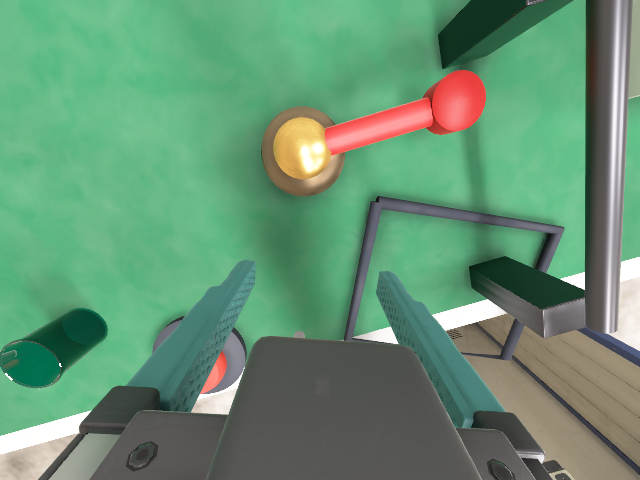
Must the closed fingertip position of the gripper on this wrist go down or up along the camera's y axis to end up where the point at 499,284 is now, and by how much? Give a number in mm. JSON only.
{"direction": "down", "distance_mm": 34}

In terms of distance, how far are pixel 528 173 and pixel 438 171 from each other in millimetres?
134

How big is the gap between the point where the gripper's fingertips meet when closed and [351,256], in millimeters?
222

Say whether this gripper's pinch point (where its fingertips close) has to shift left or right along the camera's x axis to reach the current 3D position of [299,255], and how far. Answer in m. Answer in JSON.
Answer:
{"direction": "left", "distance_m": 0.029}

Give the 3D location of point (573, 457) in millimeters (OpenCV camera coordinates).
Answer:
(646, 554, 643)

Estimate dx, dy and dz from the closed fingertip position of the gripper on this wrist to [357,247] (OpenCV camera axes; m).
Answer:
(0.058, -0.013, 0.213)

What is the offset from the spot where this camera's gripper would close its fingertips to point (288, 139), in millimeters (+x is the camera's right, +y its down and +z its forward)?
(-29, -123, 80)

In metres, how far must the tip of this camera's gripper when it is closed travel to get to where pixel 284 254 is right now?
0.217

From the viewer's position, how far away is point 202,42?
30.2cm

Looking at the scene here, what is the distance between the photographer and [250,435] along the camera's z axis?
0.099 feet

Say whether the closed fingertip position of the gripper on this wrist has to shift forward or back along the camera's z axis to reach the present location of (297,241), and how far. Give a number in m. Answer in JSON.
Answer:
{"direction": "forward", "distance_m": 0.206}

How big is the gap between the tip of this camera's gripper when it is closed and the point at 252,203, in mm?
223

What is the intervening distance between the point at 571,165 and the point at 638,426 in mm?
649

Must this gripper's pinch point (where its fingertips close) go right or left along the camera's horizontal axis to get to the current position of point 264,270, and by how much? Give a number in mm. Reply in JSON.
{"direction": "left", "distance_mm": 82}

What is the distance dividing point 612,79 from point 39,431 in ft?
2.938

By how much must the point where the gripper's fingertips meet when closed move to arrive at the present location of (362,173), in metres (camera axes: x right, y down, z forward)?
(0.061, -0.118, 0.185)

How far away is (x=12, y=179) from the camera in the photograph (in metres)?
0.331

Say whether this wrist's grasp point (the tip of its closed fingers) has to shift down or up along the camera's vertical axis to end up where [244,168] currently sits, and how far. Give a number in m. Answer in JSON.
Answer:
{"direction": "up", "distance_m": 0.122}

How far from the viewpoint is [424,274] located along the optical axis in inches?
15.66

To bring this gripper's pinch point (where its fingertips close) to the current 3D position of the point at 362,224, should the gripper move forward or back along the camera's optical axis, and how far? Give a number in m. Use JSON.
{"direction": "forward", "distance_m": 0.204}
